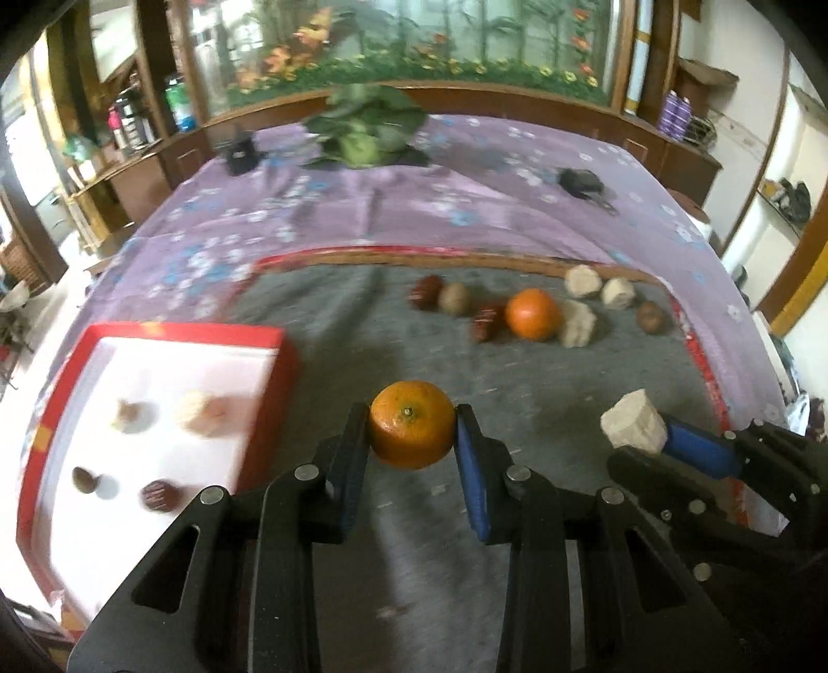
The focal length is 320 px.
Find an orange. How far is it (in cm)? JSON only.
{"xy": [411, 433], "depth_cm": 10.3}
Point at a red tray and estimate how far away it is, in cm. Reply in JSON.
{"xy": [289, 363], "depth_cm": 17.8}
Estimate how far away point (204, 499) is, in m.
0.06
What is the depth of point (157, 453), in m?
0.15
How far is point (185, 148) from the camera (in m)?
0.96
